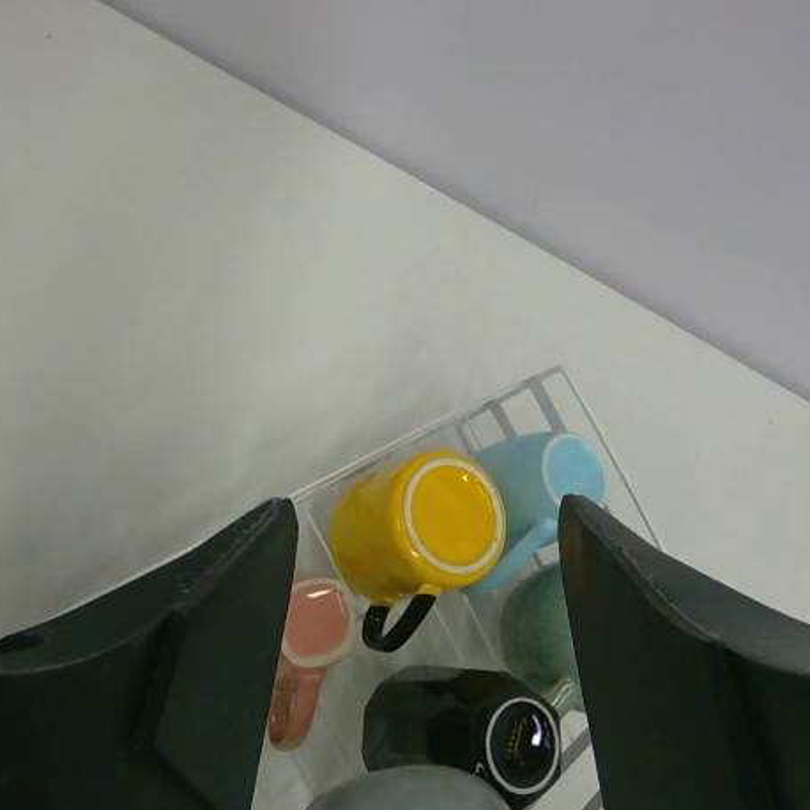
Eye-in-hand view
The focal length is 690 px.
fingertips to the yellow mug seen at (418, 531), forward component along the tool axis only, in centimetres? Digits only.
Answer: 12.5
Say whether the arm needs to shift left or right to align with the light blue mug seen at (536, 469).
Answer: right
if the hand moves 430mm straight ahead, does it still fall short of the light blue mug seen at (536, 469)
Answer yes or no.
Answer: no
